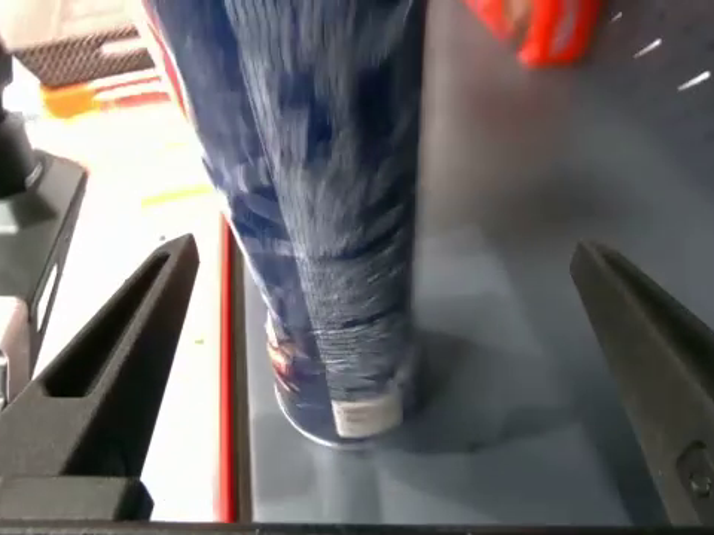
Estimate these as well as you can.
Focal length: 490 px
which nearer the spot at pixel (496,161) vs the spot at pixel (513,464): The spot at pixel (513,464)
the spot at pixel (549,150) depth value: 358 mm
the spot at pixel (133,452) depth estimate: 86 mm
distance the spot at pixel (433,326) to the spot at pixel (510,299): 47 mm
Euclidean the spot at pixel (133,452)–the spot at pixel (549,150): 348 mm
